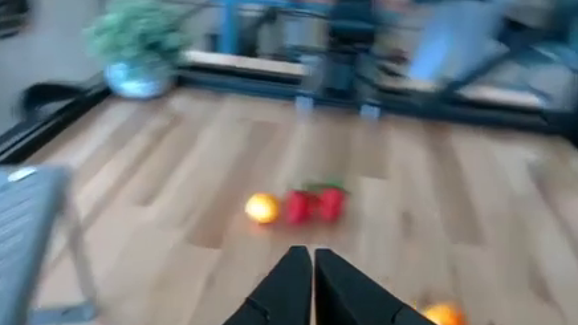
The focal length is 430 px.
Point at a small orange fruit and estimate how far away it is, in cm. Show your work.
Position in the image: (263, 203)
Endpoints: (245, 208), (279, 208)
Apparent size = 279 − 245 = 34 px
Actual size ≈ 3.5 cm
Distance from the camera = focal length × actual size / apparent size = 430 × 3.5 / 34 = 44.3 cm
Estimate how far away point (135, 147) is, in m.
0.57
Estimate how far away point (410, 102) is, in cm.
68.2
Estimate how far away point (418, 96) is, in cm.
69.1
